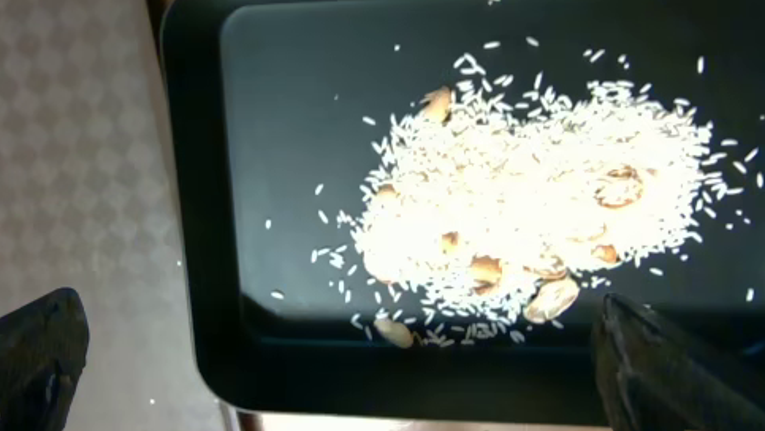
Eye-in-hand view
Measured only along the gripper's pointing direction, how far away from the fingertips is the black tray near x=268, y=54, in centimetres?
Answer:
Roughly 15.8 cm.
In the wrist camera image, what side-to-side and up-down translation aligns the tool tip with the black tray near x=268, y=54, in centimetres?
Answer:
Go 3.0 cm left and 1.3 cm up.
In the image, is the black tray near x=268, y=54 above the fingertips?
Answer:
Yes.
